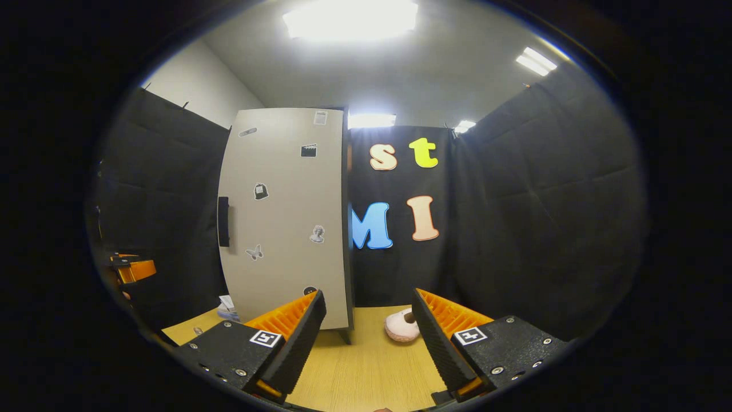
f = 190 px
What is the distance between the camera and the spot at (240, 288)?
~35.3 cm
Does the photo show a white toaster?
No
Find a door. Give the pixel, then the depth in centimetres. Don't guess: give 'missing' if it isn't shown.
(286, 217), 43.0 cm
